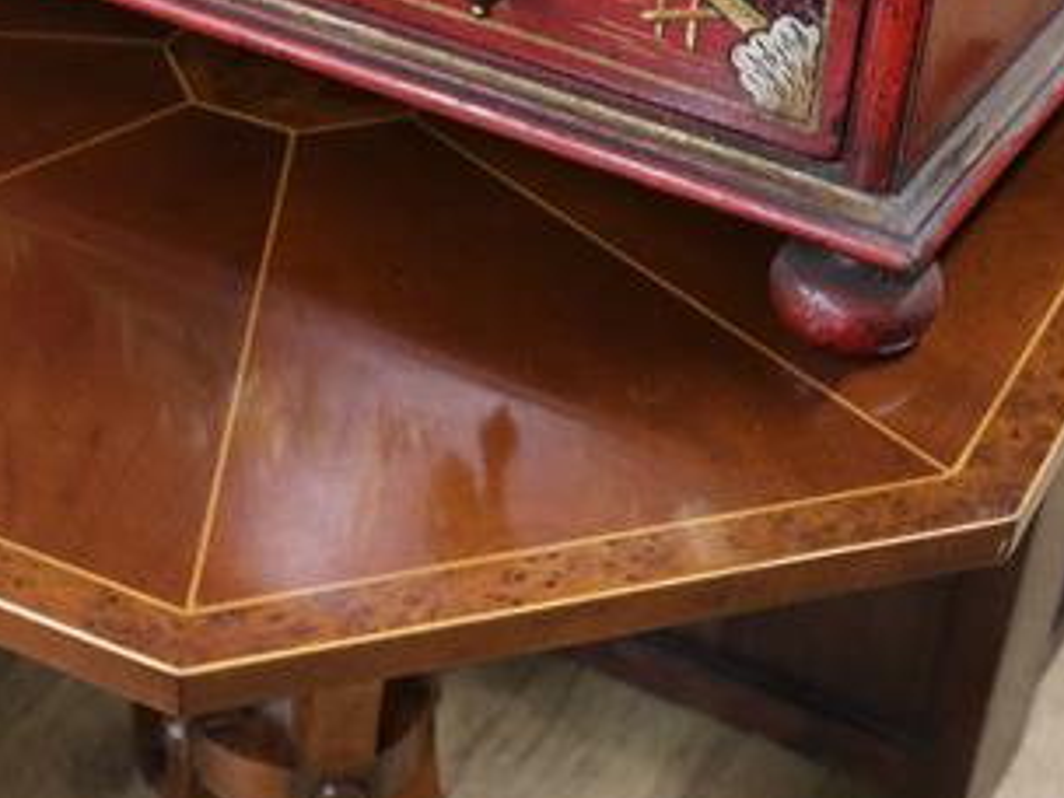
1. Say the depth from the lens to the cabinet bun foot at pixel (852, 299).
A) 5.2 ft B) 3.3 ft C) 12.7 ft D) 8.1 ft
A
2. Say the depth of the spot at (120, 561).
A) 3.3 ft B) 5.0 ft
B
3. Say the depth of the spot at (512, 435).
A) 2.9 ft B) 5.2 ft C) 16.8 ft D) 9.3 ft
B
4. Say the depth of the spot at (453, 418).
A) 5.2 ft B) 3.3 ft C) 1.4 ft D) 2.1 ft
A
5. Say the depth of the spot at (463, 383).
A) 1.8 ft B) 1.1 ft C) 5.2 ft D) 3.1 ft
C
